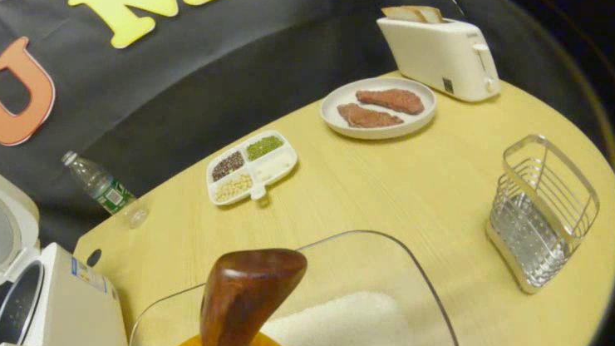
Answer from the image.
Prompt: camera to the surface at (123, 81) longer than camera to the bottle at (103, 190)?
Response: Yes.

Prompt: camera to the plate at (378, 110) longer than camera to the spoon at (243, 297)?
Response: Yes.

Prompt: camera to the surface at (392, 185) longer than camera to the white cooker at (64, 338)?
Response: Yes.

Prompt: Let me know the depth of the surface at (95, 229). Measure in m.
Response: 0.547m.

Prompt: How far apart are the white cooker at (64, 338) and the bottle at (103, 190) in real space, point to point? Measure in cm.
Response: 35.1cm.

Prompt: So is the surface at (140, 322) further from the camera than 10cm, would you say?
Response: Yes.

